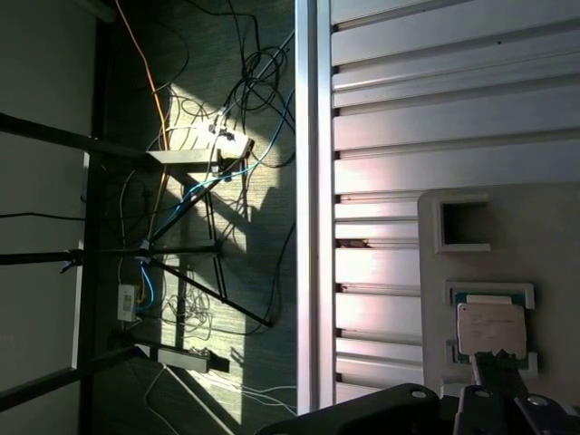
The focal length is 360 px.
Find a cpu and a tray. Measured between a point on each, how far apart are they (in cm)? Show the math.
Cpu: at (489, 329), depth ~ 28.2 cm
Tray: at (544, 218), depth ~ 29.0 cm
Offset across the image ~ 10.1 cm
Depth offset = 29.0 - 28.2 = 0.8 cm
Distance = sqrt(offset across the image**2 + depth offset**2) = sqrt(10.1**2 + 0.8**2) = 10.1 cm
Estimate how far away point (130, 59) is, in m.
1.647
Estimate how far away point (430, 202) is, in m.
0.314
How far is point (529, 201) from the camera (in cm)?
29.4
